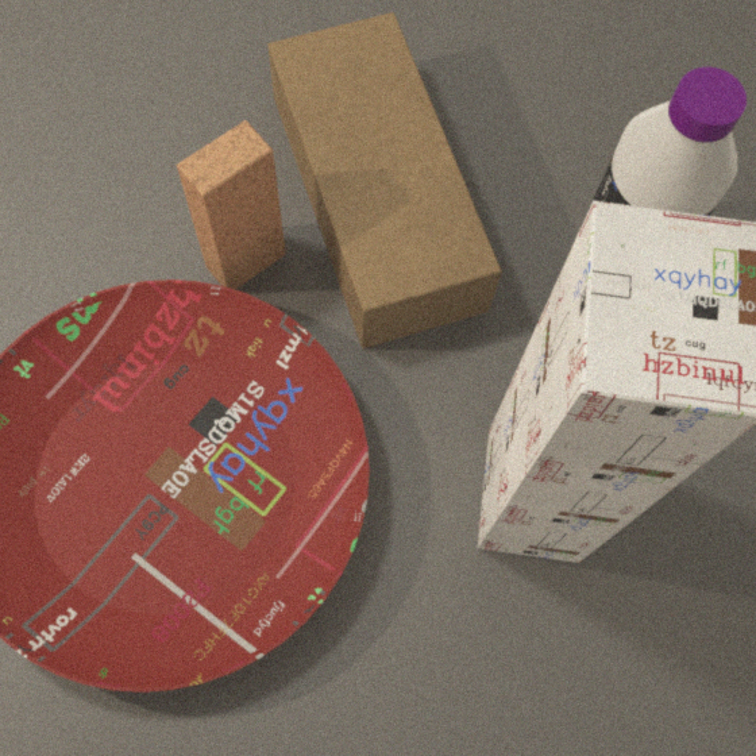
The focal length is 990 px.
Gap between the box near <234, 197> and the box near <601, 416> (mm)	151
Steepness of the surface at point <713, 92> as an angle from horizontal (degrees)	0
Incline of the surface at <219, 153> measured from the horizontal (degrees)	0
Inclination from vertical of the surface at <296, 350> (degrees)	54
